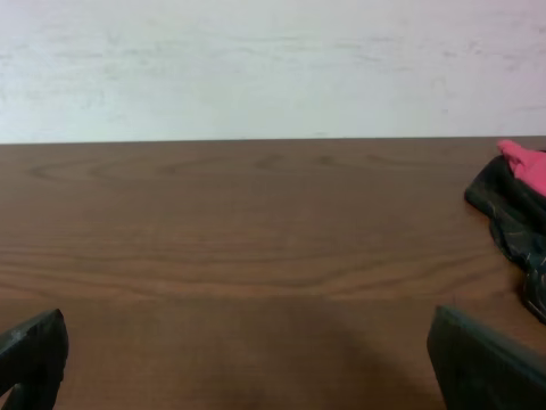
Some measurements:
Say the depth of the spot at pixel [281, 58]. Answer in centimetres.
That's 53.8 centimetres.
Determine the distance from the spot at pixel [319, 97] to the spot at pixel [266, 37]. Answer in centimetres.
My estimate is 11.8 centimetres.
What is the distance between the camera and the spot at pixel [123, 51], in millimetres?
523 millimetres from the camera.
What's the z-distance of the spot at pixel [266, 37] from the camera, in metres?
Close to 0.522 metres.
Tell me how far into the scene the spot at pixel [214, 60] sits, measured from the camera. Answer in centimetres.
It's roughly 53.5 centimetres from the lens.
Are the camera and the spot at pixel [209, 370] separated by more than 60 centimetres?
Nope
